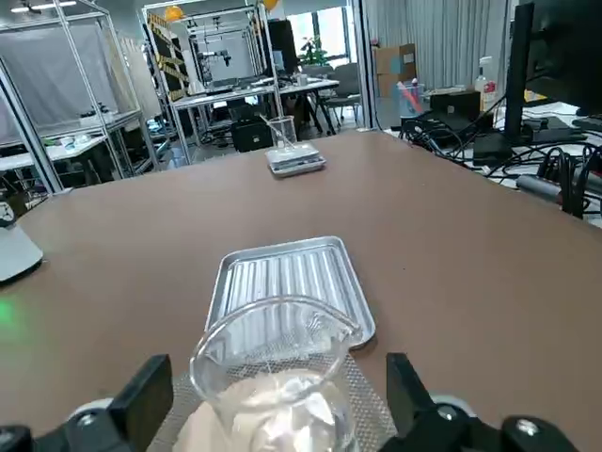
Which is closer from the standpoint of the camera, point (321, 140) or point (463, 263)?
point (463, 263)

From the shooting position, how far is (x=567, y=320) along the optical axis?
0.381 m

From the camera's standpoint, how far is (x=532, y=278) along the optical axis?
0.451 meters

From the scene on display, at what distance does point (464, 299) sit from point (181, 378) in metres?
0.338

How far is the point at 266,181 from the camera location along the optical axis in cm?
99.7

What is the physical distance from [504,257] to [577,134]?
25.76 inches

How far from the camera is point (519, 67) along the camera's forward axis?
0.949 m

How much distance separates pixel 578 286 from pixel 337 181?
56.2 centimetres

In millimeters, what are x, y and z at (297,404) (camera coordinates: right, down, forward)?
(-2, 94, 192)

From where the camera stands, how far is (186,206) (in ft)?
3.001

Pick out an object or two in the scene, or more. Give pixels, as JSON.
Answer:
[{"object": "beaker", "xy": [273, 358]}]

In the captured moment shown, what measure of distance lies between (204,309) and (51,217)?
2.559ft

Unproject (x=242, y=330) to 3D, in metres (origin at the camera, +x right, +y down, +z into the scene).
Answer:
(-0.049, 0.084, 0.296)

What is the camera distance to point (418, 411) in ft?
0.334

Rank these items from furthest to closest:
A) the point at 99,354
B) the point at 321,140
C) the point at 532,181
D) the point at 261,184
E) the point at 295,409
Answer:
the point at 321,140
the point at 261,184
the point at 532,181
the point at 99,354
the point at 295,409

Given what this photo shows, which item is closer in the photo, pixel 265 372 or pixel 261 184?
pixel 265 372

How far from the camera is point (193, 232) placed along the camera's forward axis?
75.6 cm

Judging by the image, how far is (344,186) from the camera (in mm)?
857
